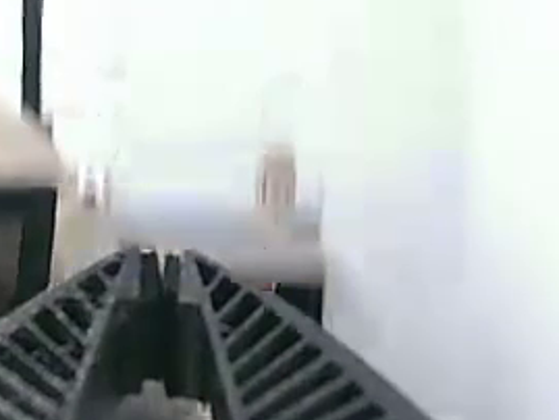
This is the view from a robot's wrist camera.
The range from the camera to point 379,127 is 108.6 cm.
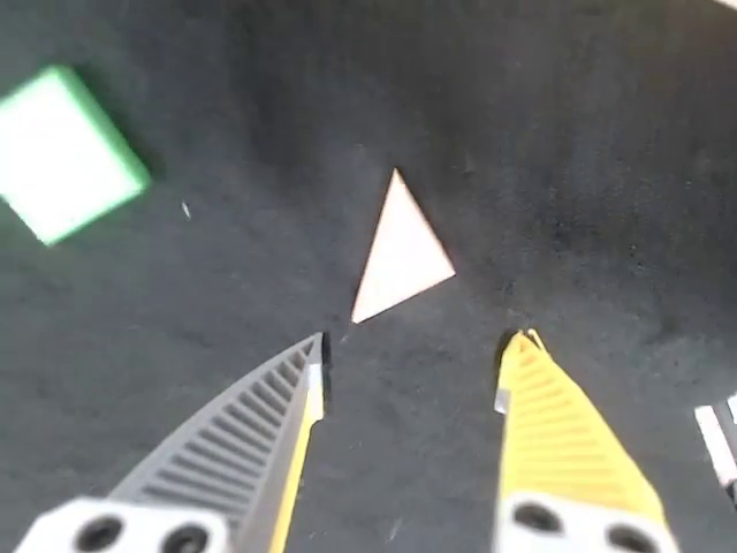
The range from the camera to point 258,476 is 8.5 cm.
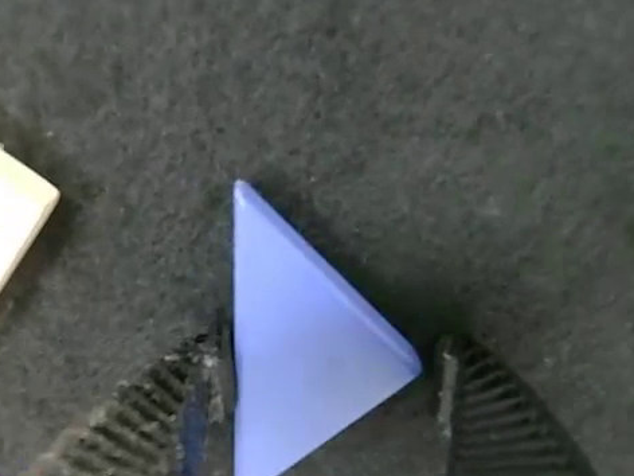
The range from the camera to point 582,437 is 12.8 cm.
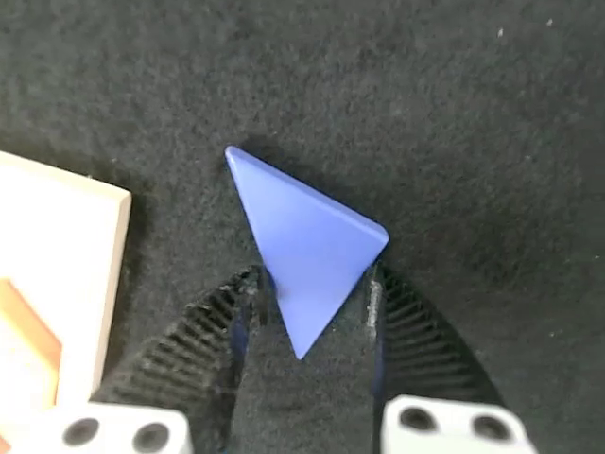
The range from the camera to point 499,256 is 12.6 cm.
